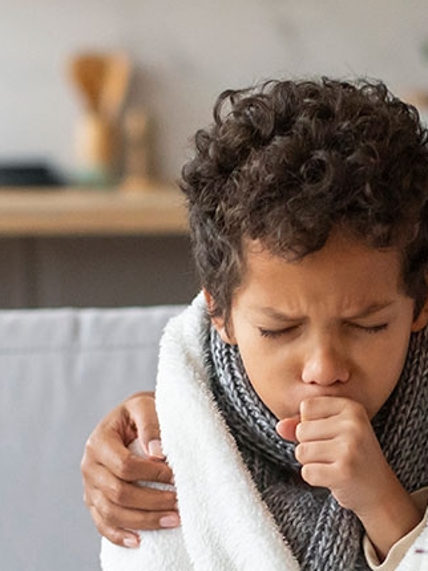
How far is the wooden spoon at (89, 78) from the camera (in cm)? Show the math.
Edges: (91, 51), (85, 110)
True span across the view ≈ 15.8 cm
Span in the image = √((91 − 85)² + (110 − 51)²) = 59 px
Focal length ≈ 1590 px
Depth = focal length × true span ÷ span in the image = 1590 × 15.8 ÷ 59 = 425.8 cm
